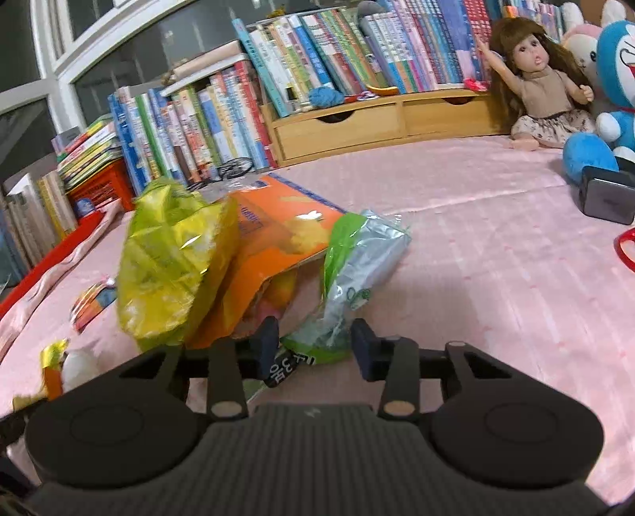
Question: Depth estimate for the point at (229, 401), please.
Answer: roughly 59 millimeters

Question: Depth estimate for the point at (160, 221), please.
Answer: roughly 202 millimeters

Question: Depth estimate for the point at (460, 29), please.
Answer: roughly 402 millimeters

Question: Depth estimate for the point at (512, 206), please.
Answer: roughly 241 millimeters

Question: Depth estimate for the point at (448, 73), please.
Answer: roughly 458 millimeters

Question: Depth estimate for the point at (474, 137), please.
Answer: roughly 439 millimeters

